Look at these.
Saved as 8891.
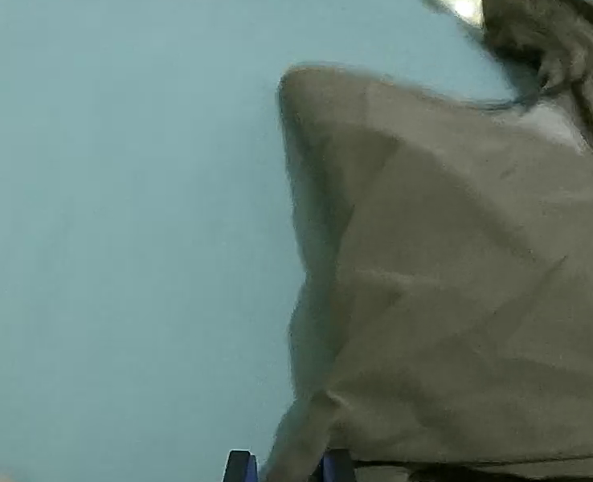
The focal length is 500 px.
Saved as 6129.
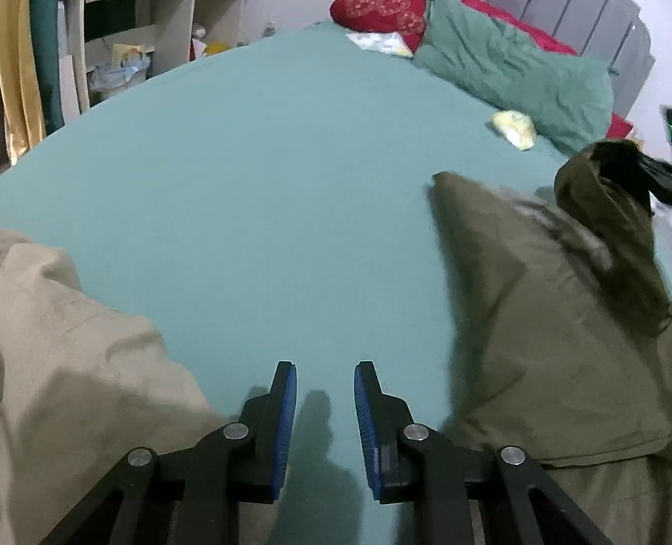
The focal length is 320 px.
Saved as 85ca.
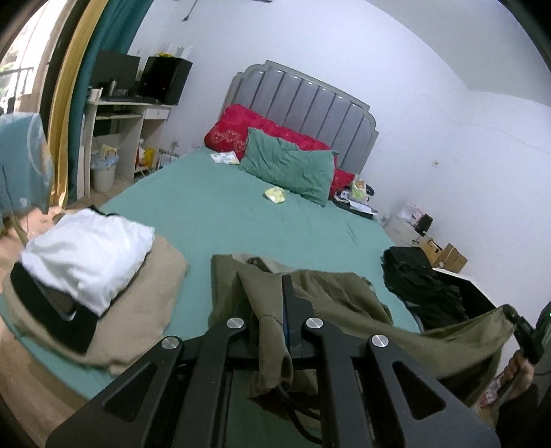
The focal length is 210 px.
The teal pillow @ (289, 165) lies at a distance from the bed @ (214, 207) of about 25.7 inches.
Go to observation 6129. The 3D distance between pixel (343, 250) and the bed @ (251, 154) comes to 4.9 inches.
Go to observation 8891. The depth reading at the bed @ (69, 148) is 9.0 inches.
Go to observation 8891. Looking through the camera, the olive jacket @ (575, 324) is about 5.9 inches away.
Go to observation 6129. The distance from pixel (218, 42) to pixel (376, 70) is 42.5 inches.
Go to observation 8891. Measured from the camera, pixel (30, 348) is 5.9 inches away.
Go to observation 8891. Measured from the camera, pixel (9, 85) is 10.4 inches away.
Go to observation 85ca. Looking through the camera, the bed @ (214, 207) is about 30.1 inches away.
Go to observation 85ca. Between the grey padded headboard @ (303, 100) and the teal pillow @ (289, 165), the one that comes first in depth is the teal pillow.
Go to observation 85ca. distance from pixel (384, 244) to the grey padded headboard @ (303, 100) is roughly 52.5 inches
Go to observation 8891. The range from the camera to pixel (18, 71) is 10.9 inches.
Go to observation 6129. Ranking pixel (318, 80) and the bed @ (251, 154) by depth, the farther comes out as pixel (318, 80).
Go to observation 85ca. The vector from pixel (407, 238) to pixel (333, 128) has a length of 54.2 inches.
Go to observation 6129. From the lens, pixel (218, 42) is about 45.1 inches away.
